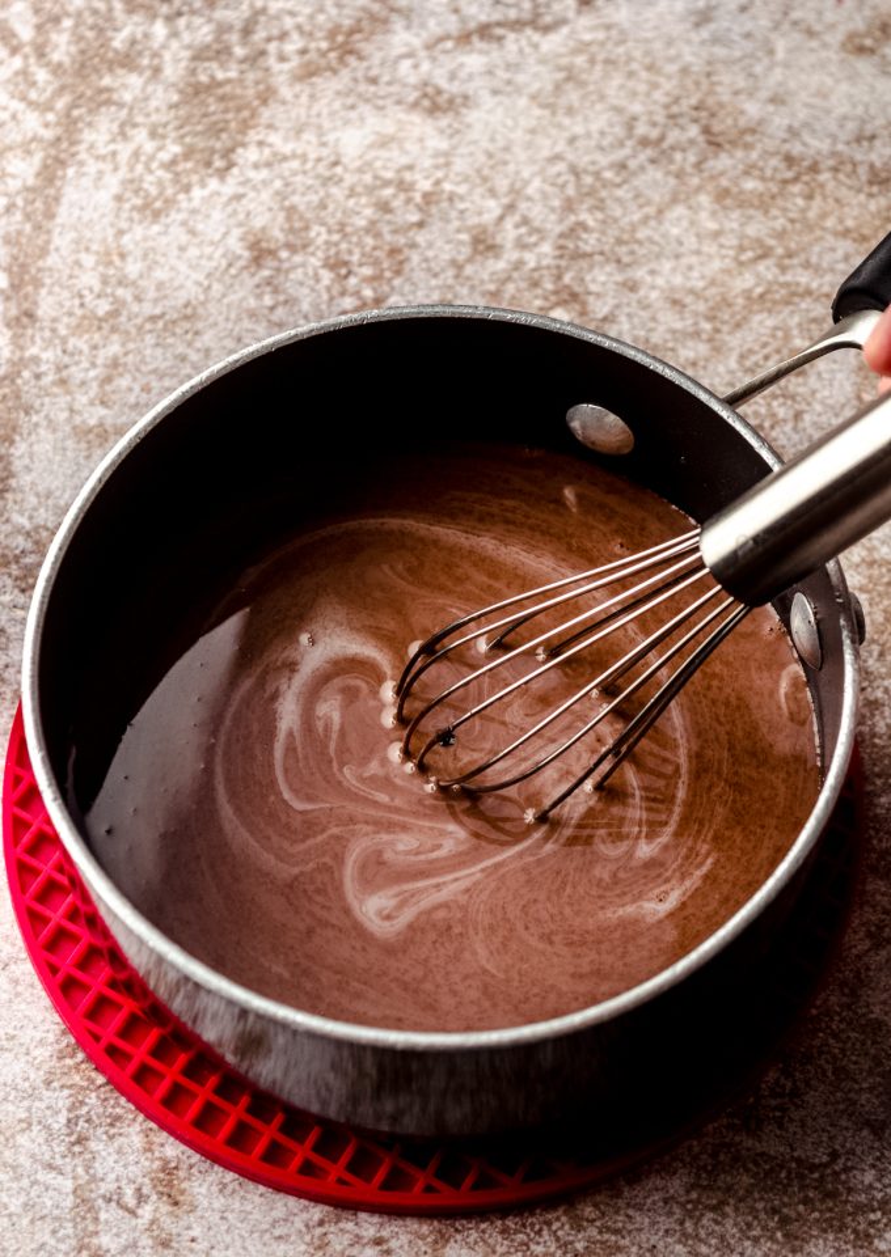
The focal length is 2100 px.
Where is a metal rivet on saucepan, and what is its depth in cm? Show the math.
Position in the image: (806, 631)
Endpoints: (798, 591), (815, 671)
Size in the image = sqrt((815 - 798)^2 + (671 - 591)^2) = 82 px
True size: about 1.6 cm
Depth = focal length * true size / size in the image = 2100 * 1.6 / 82 = 41.0 cm
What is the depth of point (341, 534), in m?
0.45
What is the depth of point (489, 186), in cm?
50.4
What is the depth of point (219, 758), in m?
0.42
